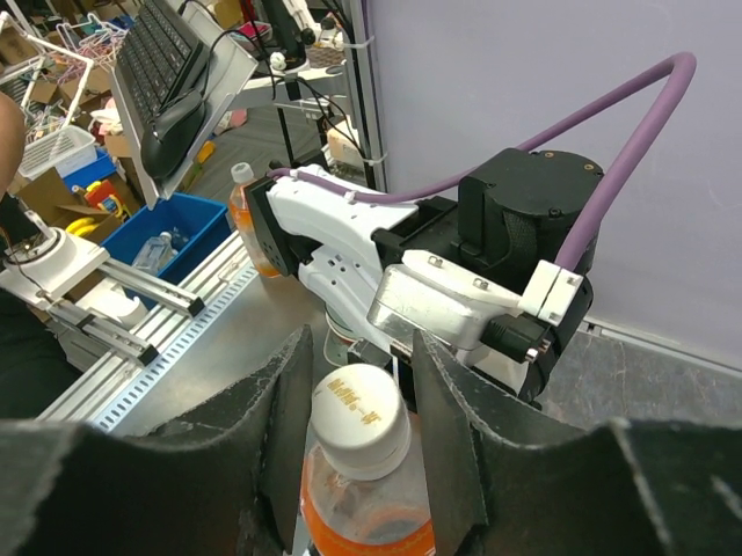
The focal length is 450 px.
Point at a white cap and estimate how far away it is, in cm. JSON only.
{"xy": [359, 422], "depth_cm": 13.3}
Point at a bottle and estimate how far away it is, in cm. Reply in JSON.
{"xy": [235, 207], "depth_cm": 71.4}
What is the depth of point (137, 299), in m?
0.799
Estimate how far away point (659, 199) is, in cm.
54.2
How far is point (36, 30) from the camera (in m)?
2.914
